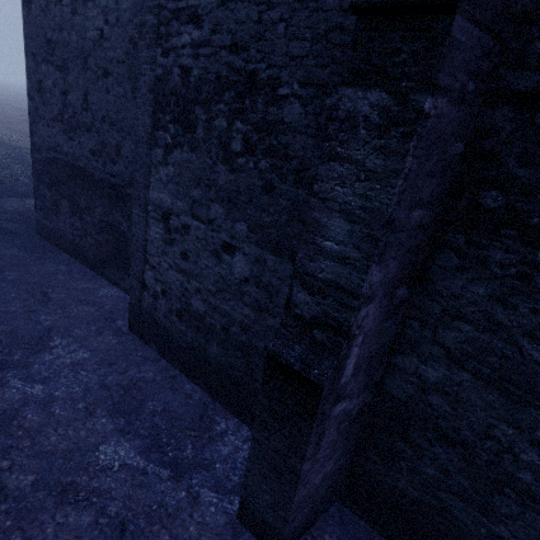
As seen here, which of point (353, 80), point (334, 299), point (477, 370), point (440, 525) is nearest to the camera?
point (353, 80)

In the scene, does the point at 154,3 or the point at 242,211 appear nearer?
the point at 242,211

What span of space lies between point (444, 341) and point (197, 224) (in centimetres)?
345

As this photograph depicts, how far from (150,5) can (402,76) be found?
444 centimetres

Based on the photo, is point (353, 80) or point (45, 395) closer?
point (353, 80)

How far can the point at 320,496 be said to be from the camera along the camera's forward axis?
13.8ft

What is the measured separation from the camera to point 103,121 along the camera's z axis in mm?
8036

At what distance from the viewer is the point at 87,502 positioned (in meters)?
4.10

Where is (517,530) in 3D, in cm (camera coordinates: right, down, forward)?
(211, 225, 356)

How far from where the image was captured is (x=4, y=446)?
4.53 meters

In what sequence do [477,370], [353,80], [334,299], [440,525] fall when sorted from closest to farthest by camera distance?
[353,80] < [334,299] < [477,370] < [440,525]

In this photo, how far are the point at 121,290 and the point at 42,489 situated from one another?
5.27m

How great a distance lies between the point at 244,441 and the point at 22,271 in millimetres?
6866

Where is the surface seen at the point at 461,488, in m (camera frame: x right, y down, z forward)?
(1.76, 2.04, 3.82)

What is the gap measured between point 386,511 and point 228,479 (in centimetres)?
181

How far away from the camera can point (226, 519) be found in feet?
14.0

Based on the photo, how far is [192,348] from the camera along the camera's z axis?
6.21 m

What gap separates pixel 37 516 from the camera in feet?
12.6

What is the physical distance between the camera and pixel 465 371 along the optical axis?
3.65m

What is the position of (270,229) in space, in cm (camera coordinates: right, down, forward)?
(-2, -46, 482)

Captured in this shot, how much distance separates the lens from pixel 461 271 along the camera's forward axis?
3.55 m

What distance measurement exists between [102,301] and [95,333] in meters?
1.30
